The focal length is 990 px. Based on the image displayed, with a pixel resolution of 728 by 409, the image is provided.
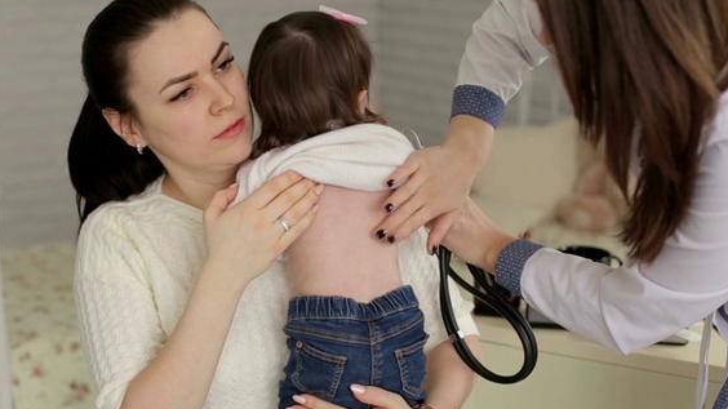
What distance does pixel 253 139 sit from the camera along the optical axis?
4.81ft

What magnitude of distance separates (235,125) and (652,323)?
24.7 inches

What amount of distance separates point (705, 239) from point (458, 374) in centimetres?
51

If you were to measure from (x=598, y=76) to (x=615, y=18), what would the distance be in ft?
0.22

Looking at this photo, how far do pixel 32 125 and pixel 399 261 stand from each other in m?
2.59

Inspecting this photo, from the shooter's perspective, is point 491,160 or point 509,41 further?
point 491,160

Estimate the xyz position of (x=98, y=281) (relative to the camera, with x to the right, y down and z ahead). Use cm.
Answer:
(-37, 11, 136)

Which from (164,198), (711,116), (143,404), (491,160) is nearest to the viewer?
(711,116)

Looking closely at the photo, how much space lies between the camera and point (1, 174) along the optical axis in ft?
12.2

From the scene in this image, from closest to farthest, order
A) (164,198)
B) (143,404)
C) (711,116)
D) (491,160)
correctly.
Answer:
(711,116)
(143,404)
(164,198)
(491,160)

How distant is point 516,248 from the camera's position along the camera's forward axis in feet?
4.41

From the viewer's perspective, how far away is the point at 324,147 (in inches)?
51.1

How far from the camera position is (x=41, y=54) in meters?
3.67

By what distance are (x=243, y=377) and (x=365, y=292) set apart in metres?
0.23

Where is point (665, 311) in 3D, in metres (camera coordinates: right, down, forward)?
(0.36, 0.13, 1.18)

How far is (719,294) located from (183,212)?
0.77 m

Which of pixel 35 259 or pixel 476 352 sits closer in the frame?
pixel 476 352

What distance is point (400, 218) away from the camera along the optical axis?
1.33 m

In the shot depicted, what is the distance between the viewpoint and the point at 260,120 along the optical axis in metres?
1.39

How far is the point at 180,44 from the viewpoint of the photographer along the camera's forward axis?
4.52 feet

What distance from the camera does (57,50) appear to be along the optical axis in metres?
3.69

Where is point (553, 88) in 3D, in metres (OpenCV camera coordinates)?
(0.61, -0.38, 3.19)
